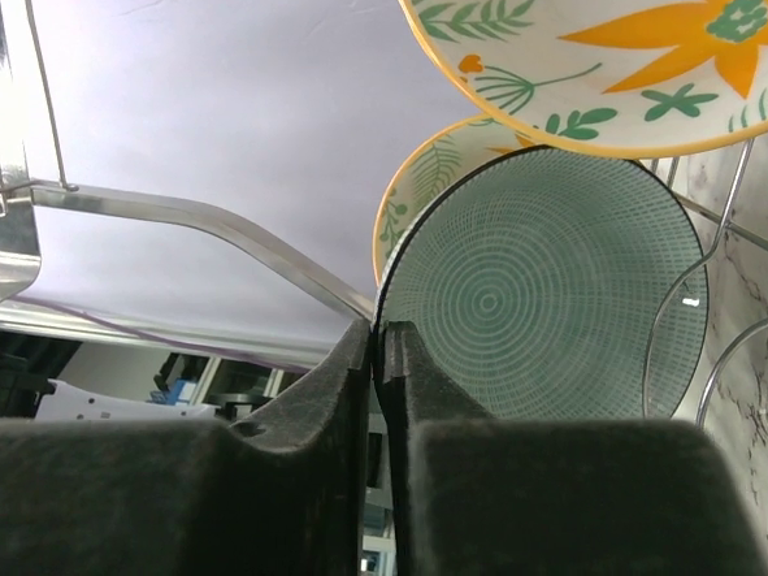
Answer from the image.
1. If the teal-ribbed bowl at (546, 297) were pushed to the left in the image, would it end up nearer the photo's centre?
yes
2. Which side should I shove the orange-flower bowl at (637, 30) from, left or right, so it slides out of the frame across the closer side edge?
left
